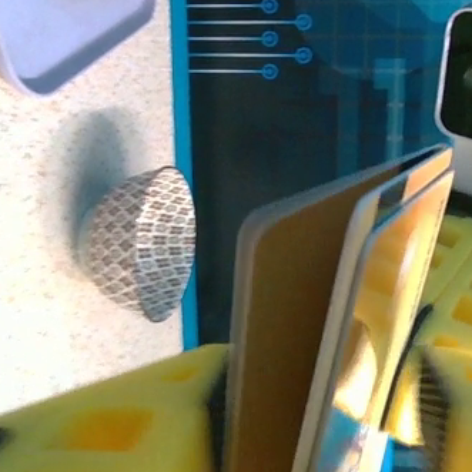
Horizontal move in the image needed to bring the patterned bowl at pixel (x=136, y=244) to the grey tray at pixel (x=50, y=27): left.
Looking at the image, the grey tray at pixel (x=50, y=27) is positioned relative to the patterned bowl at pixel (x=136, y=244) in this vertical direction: up.
